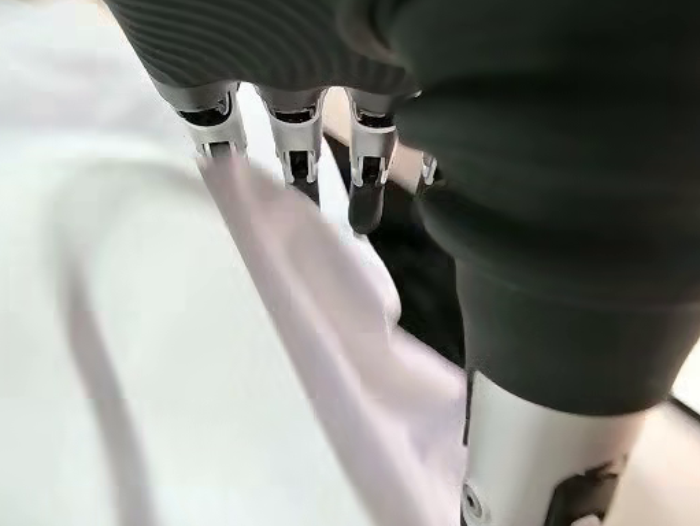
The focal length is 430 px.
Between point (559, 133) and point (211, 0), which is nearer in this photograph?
point (559, 133)

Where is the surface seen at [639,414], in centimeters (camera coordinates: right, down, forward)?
(4.9, 2.6, 7.4)

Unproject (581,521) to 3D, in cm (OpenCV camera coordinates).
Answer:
(4.7, 5.3, 8.5)

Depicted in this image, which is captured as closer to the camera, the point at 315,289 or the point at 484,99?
the point at 484,99

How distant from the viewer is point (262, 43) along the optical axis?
0.263 ft

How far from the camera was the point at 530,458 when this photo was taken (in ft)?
0.254

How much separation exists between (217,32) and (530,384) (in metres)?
0.082

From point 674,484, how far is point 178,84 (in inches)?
11.41

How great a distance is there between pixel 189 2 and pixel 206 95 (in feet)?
0.166

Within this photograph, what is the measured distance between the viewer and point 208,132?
146 mm

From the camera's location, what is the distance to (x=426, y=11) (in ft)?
0.182

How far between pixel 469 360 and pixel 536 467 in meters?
0.023

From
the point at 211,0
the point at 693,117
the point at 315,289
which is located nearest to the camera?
the point at 693,117

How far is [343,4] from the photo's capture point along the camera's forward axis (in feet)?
0.208

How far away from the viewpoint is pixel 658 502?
217mm

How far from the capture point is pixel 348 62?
0.081 m

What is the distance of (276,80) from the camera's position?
0.294 feet

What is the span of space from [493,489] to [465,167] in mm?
68

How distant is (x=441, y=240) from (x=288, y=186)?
12.5 cm

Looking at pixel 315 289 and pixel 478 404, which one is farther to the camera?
pixel 315 289

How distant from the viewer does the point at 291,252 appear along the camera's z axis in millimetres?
188

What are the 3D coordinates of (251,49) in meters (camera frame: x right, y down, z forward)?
(-0.018, -0.038, 0.083)

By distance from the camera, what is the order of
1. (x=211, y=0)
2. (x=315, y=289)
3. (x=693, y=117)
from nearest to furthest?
(x=693, y=117) < (x=211, y=0) < (x=315, y=289)
